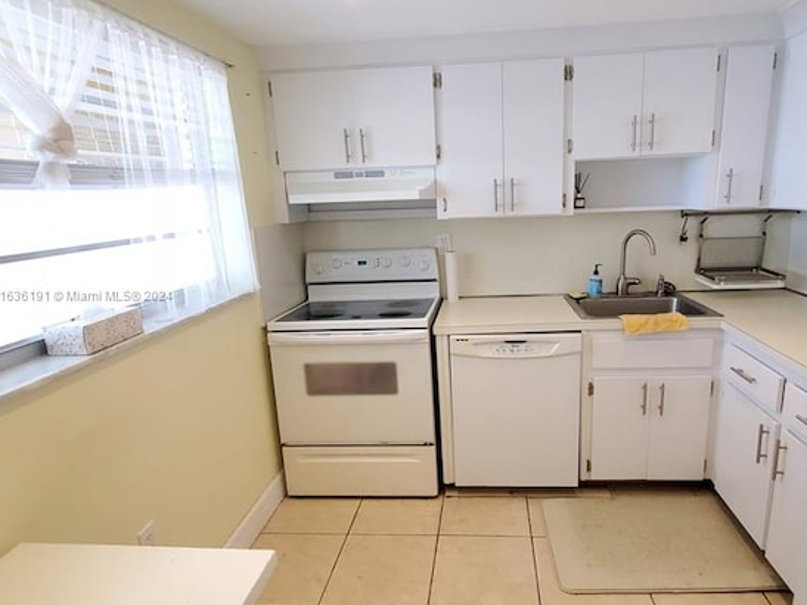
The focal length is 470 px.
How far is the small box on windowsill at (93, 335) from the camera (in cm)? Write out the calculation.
Endpoints: (45, 350), (142, 317)
True size ≈ 29.5 cm
Size in the image = √((142 - 45)² + (350 - 317)²) = 102 px
Distance = focal length · true size / size in the image = 470 · 29.5 / 102 = 135.9 cm
